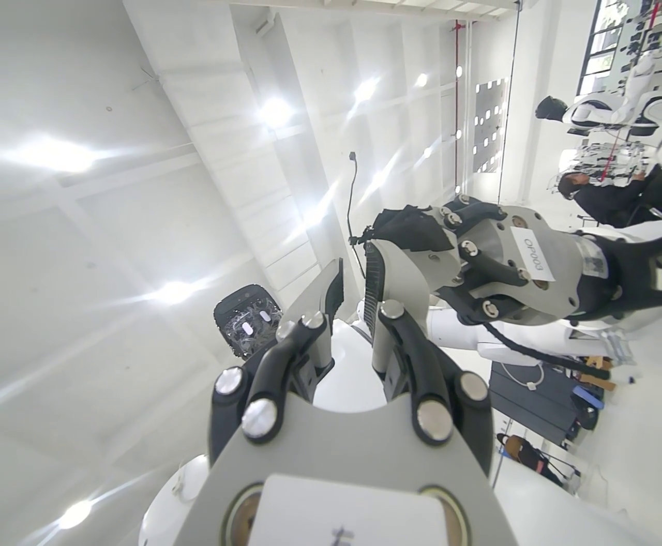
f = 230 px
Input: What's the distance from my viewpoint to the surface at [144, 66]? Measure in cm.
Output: 388.9 centimeters
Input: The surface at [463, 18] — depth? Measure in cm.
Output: 623.4 centimeters
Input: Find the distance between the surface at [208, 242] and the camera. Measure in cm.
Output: 481.3 centimeters
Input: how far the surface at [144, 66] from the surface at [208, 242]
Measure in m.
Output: 3.094 meters
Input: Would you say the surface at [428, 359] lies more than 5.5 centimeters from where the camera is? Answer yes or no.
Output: yes
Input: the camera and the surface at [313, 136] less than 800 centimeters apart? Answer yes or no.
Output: yes
